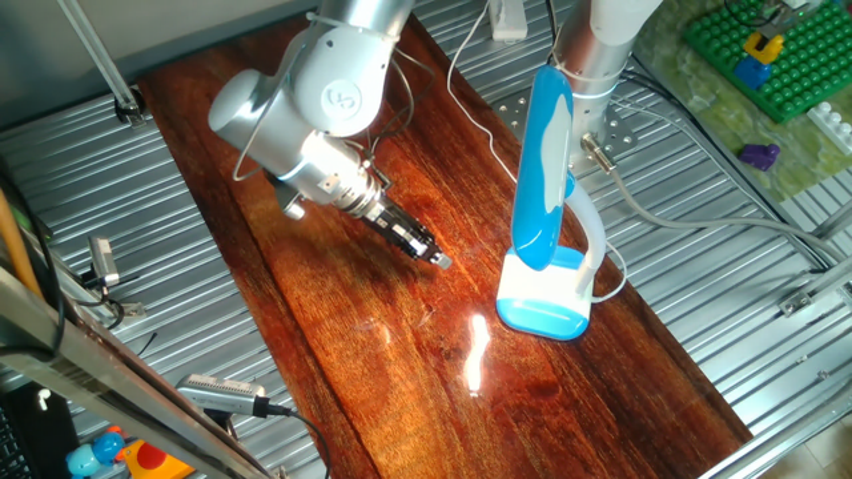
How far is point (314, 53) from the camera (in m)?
0.667
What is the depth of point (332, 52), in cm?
65.6
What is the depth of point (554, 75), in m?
1.091
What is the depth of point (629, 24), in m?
0.931
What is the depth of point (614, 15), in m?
0.904
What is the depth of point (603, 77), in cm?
103.3
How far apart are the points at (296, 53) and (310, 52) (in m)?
0.059
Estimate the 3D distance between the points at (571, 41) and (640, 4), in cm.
13.0
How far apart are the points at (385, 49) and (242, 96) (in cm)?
19.8
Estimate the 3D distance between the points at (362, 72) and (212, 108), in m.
0.208
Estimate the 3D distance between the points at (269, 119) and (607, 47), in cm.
54.6
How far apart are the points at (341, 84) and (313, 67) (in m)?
0.034
